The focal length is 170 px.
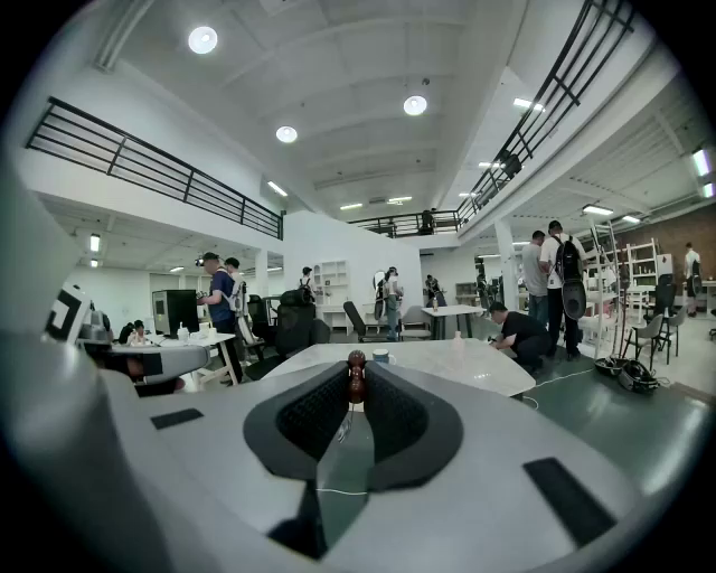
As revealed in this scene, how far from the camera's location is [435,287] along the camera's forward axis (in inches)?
189.05

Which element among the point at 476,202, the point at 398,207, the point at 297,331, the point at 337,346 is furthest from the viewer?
the point at 398,207

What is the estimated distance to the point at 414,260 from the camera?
3.734m

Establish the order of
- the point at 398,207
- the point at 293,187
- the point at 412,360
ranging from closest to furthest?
the point at 412,360
the point at 293,187
the point at 398,207

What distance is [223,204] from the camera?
2.986 m

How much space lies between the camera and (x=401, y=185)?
605.5 centimetres

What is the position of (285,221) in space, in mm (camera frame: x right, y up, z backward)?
(-2194, 1962, -4600)

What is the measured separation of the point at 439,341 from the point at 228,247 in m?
4.760

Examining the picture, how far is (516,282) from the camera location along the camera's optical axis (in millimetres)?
2446

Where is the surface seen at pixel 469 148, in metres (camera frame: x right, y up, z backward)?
(2.690, 3.419, -3.030)

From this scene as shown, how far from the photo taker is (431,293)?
4.713 meters

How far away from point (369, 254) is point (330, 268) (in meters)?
1.033

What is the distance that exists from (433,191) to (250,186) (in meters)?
6.398

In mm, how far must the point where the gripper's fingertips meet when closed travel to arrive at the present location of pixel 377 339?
1457

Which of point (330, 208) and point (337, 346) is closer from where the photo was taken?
point (337, 346)

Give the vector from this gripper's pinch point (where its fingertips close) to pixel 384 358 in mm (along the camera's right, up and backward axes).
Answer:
(106, -237, -545)

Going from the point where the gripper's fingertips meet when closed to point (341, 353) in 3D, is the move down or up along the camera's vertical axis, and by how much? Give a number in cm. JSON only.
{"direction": "down", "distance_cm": 32.3}

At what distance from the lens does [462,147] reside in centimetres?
320.9

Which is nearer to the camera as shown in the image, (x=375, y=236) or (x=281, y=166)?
(x=375, y=236)

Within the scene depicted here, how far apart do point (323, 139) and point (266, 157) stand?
1.773 metres

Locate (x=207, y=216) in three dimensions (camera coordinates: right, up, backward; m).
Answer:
(-3.038, 1.410, -2.556)

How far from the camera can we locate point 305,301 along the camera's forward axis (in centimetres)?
152.6

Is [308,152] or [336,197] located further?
[336,197]

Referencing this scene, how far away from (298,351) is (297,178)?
20.689ft

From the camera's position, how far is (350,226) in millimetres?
4054

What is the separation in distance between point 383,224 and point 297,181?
3516 mm

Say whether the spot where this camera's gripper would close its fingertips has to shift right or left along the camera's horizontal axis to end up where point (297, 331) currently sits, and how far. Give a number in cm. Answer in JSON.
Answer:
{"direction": "left", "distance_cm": 57.2}
